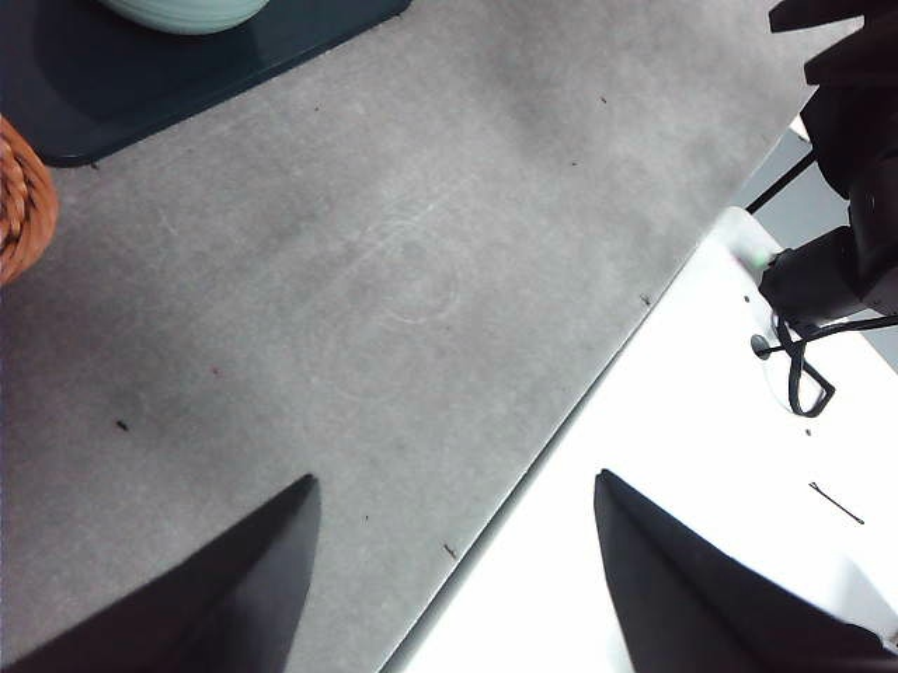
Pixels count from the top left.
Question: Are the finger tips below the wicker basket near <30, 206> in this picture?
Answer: yes

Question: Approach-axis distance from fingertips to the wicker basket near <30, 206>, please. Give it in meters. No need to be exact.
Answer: around 0.12 meters

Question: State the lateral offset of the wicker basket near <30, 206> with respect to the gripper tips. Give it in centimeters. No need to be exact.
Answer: left: 15 centimeters

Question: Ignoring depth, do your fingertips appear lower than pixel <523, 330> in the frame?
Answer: yes

